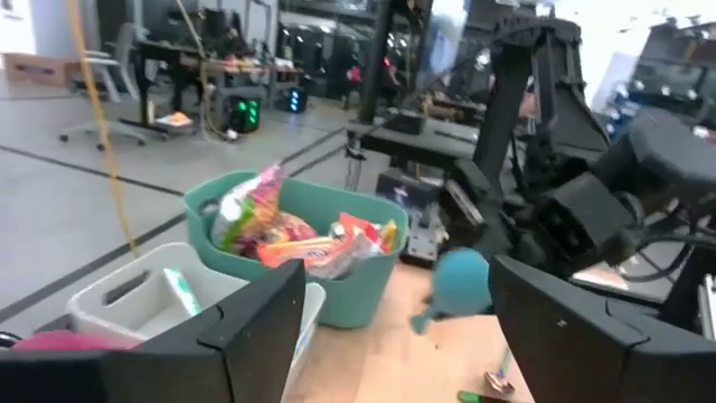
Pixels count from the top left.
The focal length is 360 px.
what depth is point column 385, row 222 at
Tell me briefly.
Answer:
That's 54.2 cm.
what depth is point column 493, row 102 at
Tell me briefly.
Answer:
That's 53.6 cm.
what depth is point column 265, row 278 at
Tell me briefly.
Answer:
That's 9.0 cm.
what depth is point column 549, row 57 at
Tell me briefly.
Answer:
That's 40.4 cm.
